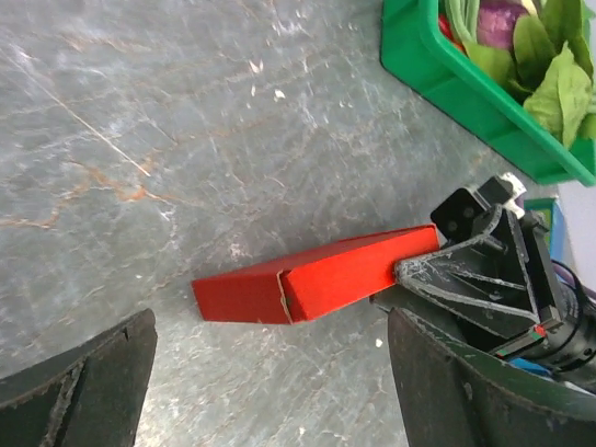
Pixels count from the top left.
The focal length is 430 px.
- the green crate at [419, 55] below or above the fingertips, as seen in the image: above
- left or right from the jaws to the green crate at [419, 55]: right
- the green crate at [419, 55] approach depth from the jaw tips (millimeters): 282
